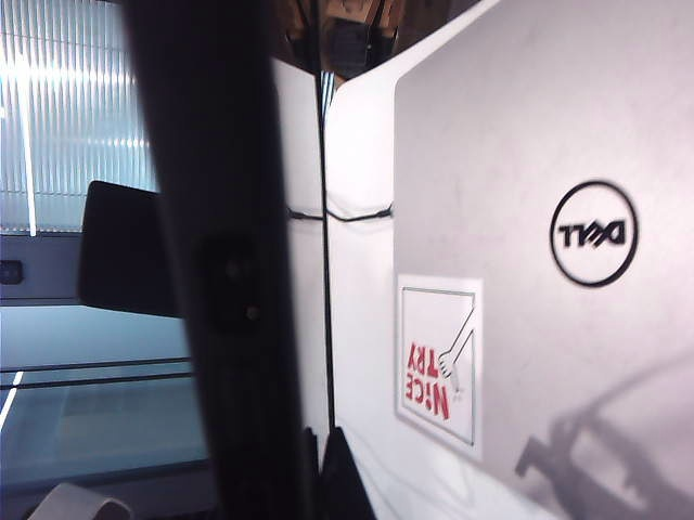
**Give the 3D distance separating the surface at x=40, y=425 and the surface at x=180, y=425. Give it in m.**
Approximately 0.84 m

**If you measured from the camera, how much farther would the surface at x=40, y=425 be than the surface at x=678, y=16 in m?**
Approximately 2.94 m

**The laptop at x=542, y=130 is how far from the camera in m?**
Approximately 0.21 m

**distance from camera to the surface at x=454, y=264 in m?**
Approximately 0.27 m

**please estimate depth for the surface at x=425, y=86
Give it in m.**
Approximately 0.30 m

**From the camera, how far is the surface at x=77, y=61 in m?**
Approximately 2.19 m

**What's the camera's distance to the surface at x=180, y=425 in m?**
Approximately 3.27 m

